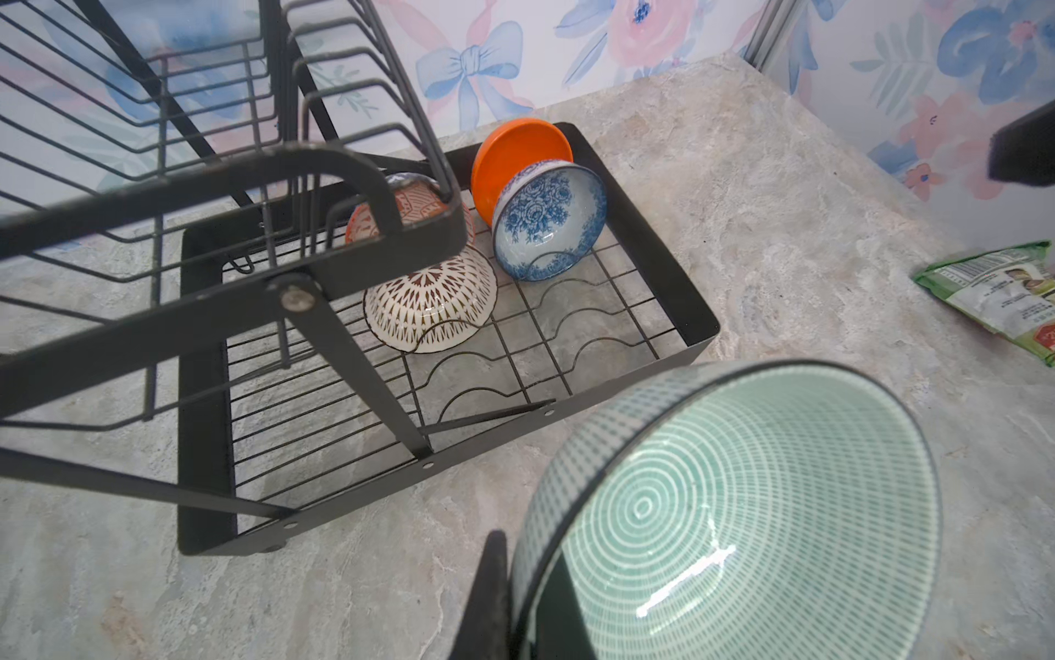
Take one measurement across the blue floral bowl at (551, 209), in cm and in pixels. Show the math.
Actual size ≈ 10.8 cm
Opposite edges: (497, 220), (604, 220)
Apparent size = 604 − 497 = 107 px
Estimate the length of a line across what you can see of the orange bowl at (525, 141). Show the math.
Actual size ≈ 10.2 cm
Opposite edges: (472, 194), (555, 127)
Apparent size = √((555 − 472)² + (194 − 127)²) = 107 px
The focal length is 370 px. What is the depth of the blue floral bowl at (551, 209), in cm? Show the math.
Depth = focal length × actual size ÷ apparent size = 370 × 10.8 ÷ 107 = 37.3 cm
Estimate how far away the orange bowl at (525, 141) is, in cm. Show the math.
Depth = focal length × actual size ÷ apparent size = 370 × 10.2 ÷ 107 = 35.3 cm
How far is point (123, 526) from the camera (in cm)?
29.7
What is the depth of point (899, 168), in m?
0.524
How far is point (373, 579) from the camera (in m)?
0.283
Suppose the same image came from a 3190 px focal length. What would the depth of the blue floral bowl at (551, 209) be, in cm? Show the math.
Depth = focal length × actual size ÷ apparent size = 3190 × 10.8 ÷ 107 = 322.0 cm
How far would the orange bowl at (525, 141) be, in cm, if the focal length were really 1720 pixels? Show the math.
Depth = focal length × actual size ÷ apparent size = 1720 × 10.2 ÷ 107 = 164.0 cm
